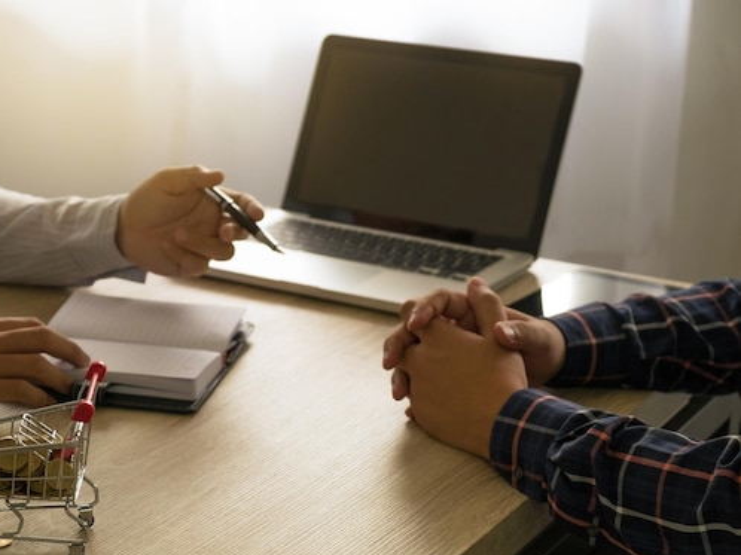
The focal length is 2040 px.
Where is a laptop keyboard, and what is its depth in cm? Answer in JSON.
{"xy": [380, 250], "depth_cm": 198.9}
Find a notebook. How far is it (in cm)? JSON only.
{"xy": [414, 174], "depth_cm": 206.0}
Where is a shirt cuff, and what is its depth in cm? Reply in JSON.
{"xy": [527, 439], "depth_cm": 153.2}
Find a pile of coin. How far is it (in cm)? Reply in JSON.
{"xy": [11, 467], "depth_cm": 139.7}
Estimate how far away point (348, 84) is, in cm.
211.8
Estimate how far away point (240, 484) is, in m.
1.507
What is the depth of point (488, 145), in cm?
202.7
